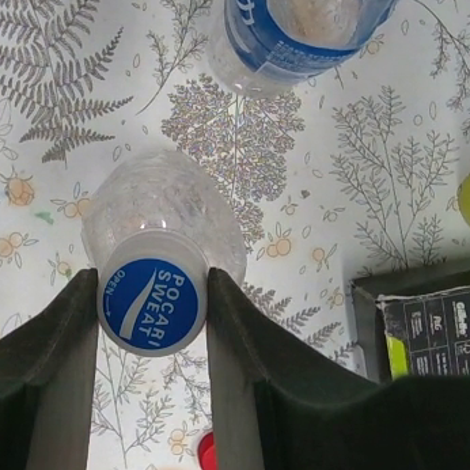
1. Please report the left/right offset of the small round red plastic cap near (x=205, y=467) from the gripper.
right: 33mm
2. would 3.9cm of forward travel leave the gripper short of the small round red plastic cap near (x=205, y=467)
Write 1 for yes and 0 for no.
0
